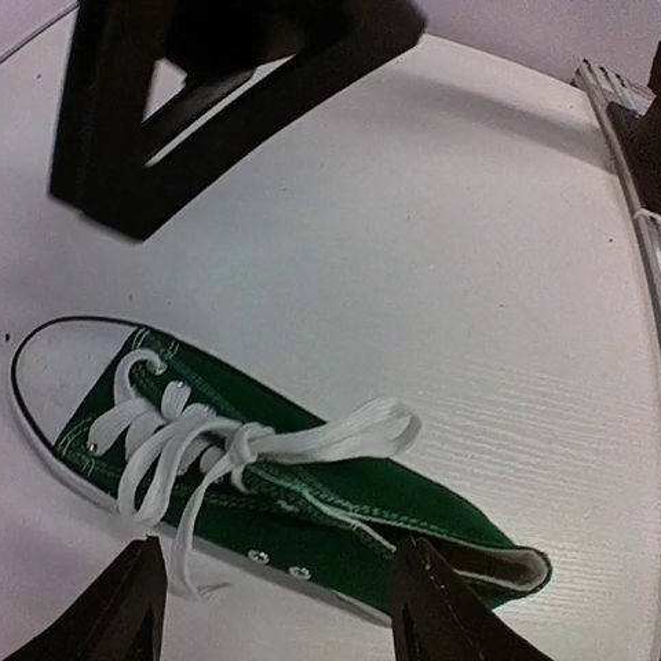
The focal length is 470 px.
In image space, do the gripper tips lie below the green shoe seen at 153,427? yes
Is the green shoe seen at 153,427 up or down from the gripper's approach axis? down
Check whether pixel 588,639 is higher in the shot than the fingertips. no
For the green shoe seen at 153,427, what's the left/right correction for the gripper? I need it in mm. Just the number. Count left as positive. 55
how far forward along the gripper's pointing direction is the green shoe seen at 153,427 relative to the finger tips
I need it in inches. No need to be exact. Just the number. 3
